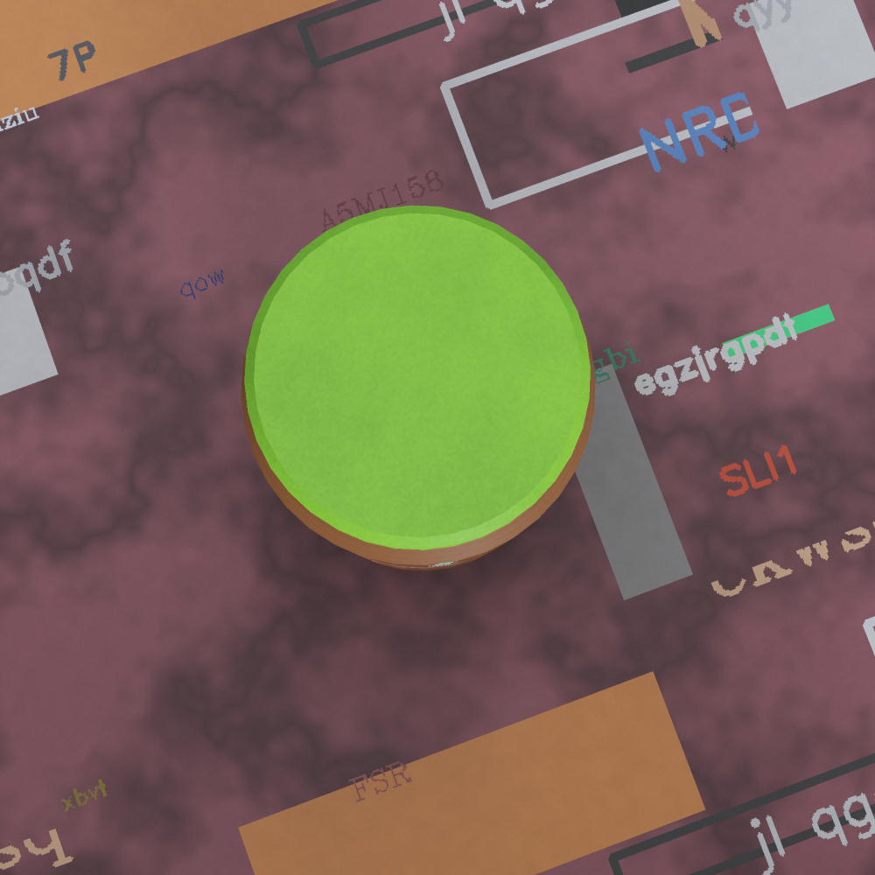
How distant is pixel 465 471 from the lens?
0.957 ft

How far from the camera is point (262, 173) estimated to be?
431 millimetres

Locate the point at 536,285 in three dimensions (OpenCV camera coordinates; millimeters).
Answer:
(19, -29, 295)

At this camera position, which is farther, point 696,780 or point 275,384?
point 696,780

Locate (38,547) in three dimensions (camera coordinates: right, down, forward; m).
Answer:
(-0.107, 0.030, 0.421)

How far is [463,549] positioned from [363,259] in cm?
6.0

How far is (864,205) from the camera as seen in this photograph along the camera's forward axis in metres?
0.431

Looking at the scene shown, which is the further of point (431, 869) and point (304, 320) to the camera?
point (431, 869)

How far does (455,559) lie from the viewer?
31.0 centimetres

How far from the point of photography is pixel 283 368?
0.294 meters

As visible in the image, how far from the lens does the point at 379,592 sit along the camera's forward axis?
1.380 ft

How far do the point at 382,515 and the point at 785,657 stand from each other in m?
0.170

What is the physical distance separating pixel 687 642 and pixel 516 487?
14.6cm

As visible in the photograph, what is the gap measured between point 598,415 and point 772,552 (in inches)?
2.34

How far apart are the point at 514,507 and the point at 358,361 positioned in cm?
4.0

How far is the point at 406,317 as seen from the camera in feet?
0.966

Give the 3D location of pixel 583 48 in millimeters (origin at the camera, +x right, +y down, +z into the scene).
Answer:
(40, -108, 435)

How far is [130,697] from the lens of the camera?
0.418 m

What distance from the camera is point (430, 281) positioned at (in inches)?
11.62

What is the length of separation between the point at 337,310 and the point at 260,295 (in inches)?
5.42

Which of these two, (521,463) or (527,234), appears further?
(527,234)
